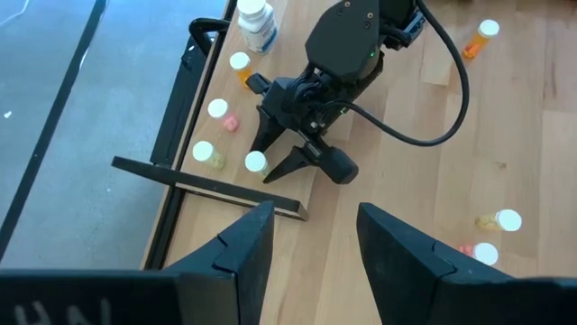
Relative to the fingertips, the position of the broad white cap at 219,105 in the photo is higher.
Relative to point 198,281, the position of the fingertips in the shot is higher.
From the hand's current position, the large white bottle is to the left.
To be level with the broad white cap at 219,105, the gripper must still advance 29.4 centimetres.
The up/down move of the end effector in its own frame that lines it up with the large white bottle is 10.2 centimetres up.
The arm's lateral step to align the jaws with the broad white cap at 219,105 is 10.6 centimetres to the left.
